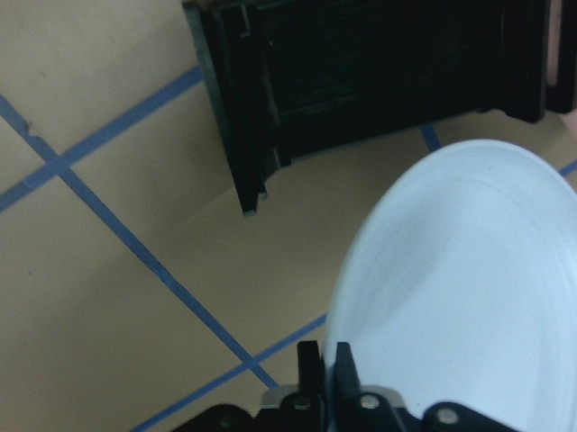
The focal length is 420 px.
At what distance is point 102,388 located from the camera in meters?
0.370

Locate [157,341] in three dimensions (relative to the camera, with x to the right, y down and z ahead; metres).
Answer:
(-0.115, 0.107, 0.361)

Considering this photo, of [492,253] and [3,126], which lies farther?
[3,126]

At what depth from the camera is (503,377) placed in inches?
8.13

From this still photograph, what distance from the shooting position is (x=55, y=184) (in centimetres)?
28.7

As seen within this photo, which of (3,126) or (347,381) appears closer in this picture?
(347,381)

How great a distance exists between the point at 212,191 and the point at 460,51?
0.199m

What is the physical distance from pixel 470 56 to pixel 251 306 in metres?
0.259

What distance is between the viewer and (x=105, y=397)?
1.231 ft

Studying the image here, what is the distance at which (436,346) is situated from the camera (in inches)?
7.61

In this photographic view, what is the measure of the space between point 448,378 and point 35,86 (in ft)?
0.944

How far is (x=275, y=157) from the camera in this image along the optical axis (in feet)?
0.936

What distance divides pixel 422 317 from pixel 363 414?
92 mm

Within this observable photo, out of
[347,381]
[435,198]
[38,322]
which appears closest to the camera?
[347,381]

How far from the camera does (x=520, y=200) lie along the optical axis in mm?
199

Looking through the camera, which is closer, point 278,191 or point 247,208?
point 247,208

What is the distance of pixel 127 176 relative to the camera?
295 millimetres

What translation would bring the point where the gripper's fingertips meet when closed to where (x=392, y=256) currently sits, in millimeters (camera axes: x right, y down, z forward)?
(32, -41, 21)

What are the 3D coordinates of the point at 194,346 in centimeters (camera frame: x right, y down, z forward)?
(-8.6, 11.5, 37.2)

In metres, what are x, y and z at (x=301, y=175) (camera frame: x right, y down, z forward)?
(0.008, -0.033, 0.323)

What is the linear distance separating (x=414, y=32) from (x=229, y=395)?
353mm

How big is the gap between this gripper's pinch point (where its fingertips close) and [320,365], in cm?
2.4

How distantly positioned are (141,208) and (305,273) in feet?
0.479

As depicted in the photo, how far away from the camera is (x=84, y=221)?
303mm

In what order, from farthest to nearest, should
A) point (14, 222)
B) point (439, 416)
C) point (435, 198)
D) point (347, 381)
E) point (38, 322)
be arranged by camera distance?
point (38, 322), point (14, 222), point (435, 198), point (347, 381), point (439, 416)

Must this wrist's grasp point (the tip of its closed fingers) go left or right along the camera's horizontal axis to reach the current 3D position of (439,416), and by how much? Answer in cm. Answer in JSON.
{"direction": "right", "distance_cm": 2.5}

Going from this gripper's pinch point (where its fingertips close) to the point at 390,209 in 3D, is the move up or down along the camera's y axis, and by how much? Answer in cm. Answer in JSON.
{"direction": "up", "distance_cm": 6.1}
